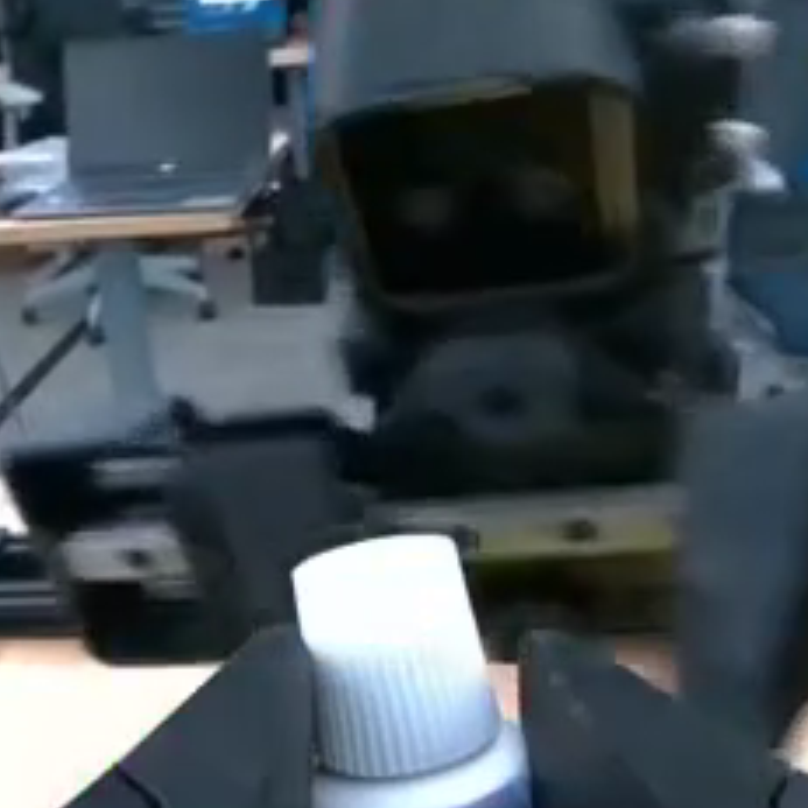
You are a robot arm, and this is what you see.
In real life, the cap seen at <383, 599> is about 2 centimetres long.
